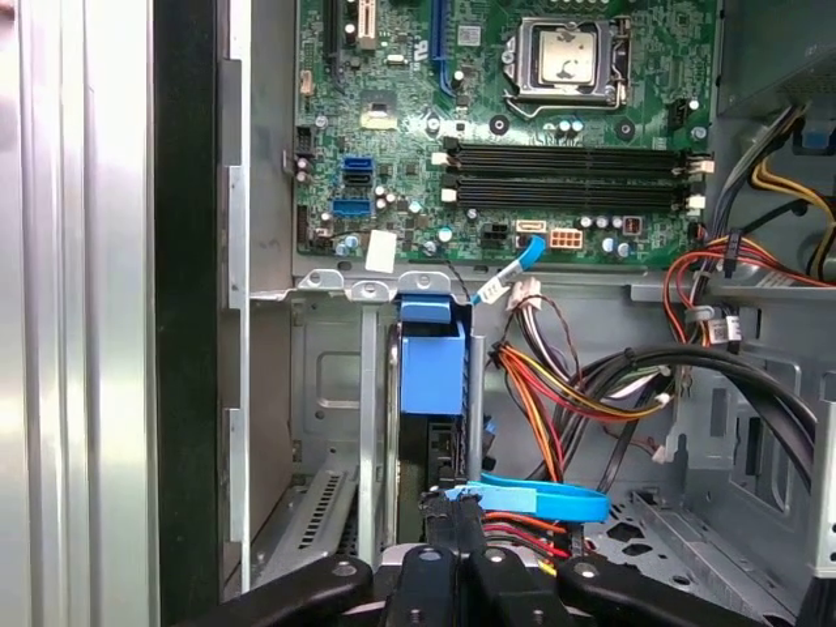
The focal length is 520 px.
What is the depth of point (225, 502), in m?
0.167
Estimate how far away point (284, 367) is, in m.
0.315
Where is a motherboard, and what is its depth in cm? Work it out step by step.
Position in the image: (468, 127)
Edges: (296, 126), (708, 134)
Size in pixels = sqrt((708 - 296)^2 + (134 - 126)^2) = 412 px
True size ≈ 24.6 cm
Depth = focal length * true size / size in pixels = 520 * 24.6 / 412 = 31.0 cm
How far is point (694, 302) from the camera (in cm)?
29.9
